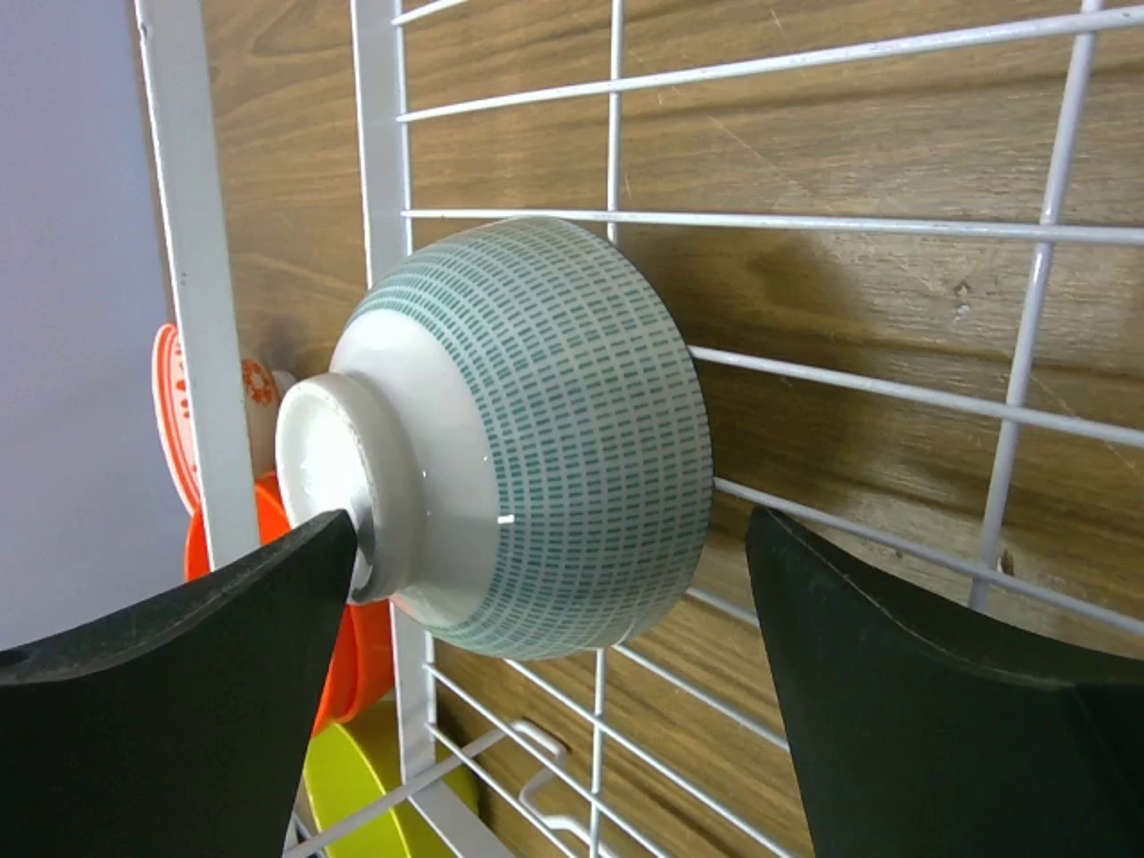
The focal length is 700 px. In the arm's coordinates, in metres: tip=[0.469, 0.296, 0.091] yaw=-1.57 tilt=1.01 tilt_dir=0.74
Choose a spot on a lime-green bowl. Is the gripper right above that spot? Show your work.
Lime-green bowl: pixel (403, 832)
Where the gripper would land: (548, 525)
Error right in the picture ≈ -0.122 m
Error up in the picture ≈ -0.167 m
Picture right, in the arm's axes = (cos(yaw), sin(yaw)) = (cos(-1.57), sin(-1.57)) = (0.001, -1.000)
Picture up, in the arm's axes = (-sin(yaw), cos(yaw)) = (1.000, 0.001)
Move = error right × picture right + error up × picture up = -0.122 × (0.001, -1.000) + (-0.167) × (1.000, 0.001) = (-0.167, 0.122) m
New position = tip + move = (0.469, 0.296) + (-0.167, 0.122) = (0.302, 0.418) m
Distance to move = √((-0.167)² + 0.122²) = 0.207 m
Lined up (within 0.02 m)? 0.207 ≥ 0.02, so no
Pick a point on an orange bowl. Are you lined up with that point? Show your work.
Orange bowl: pixel (340, 696)
Where the gripper would land: (548, 525)
Error right in the picture ≈ -0.127 m
Error up in the picture ≈ -0.099 m
Picture right, in the arm's axes = (cos(yaw), sin(yaw)) = (cos(-1.57), sin(-1.57)) = (0.001, -1.000)
Picture up, in the arm's axes = (-sin(yaw), cos(yaw)) = (1.000, 0.001)
Move = error right × picture right + error up × picture up = -0.127 × (0.001, -1.000) + (-0.099) × (1.000, 0.001) = (-0.099, 0.127) m
New position = tip + move = (0.469, 0.296) + (-0.099, 0.127) = (0.370, 0.423) m
Distance to move = √((-0.099)² + 0.127²) = 0.161 m
Lined up (within 0.02 m)? 0.161 ≥ 0.02, so no
